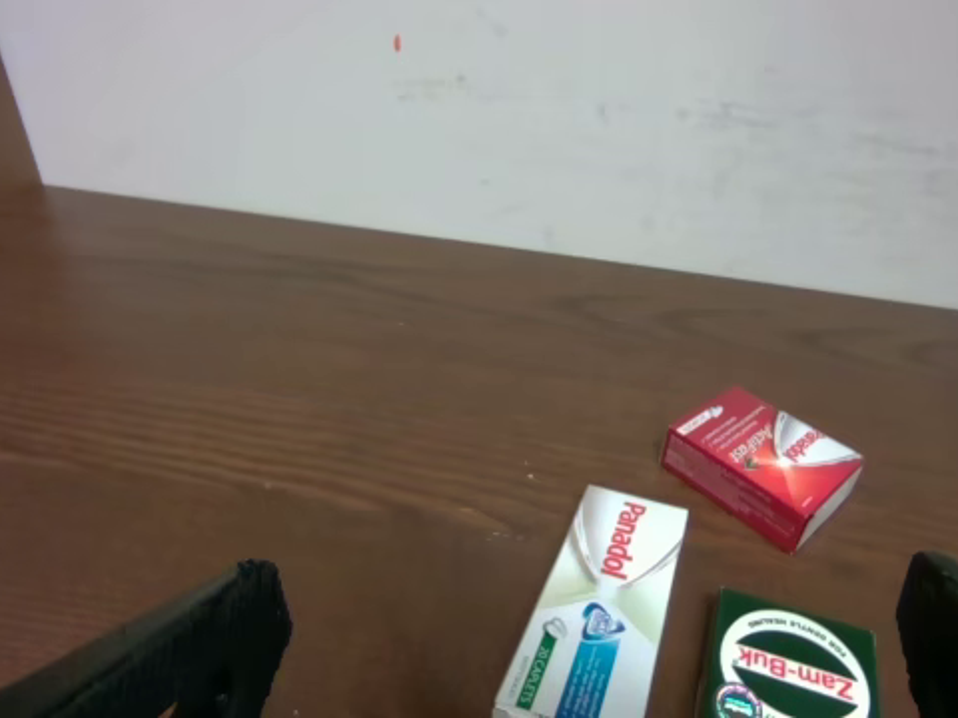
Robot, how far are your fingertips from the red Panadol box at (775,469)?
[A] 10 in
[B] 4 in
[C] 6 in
[A] 10 in
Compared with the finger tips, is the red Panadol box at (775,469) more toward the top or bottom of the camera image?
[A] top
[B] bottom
[A] top
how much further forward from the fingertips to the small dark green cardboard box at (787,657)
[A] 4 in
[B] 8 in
[A] 4 in
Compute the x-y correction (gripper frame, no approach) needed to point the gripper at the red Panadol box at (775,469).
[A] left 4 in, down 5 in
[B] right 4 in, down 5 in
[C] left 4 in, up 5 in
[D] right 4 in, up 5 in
[B] right 4 in, down 5 in
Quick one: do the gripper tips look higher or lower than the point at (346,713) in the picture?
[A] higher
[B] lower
[A] higher
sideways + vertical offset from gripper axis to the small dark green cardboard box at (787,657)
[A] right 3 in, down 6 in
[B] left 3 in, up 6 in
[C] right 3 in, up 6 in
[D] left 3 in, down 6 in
[A] right 3 in, down 6 in
